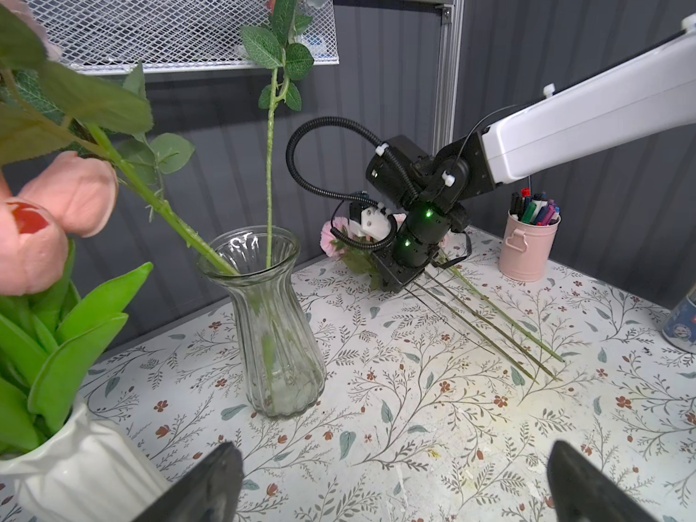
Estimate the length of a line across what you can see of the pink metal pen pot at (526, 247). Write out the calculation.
Physical size ≈ 11.0 cm
Opposite edges: (521, 281), (533, 225)
Apparent size = √((533 − 521)² + (281 − 225)²) = 57 px
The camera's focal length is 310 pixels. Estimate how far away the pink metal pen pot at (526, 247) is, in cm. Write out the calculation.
Distance from the camera = focal length × physical size ÷ apparent size = 310 × 11.0 ÷ 57 = 59.8 cm
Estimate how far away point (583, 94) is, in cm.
25.3
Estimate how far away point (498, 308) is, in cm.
55.7
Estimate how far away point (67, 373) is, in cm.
17.9
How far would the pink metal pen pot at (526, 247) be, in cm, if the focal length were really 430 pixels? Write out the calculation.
Distance from the camera = focal length × physical size ÷ apparent size = 430 × 11.0 ÷ 57 = 83.0 cm
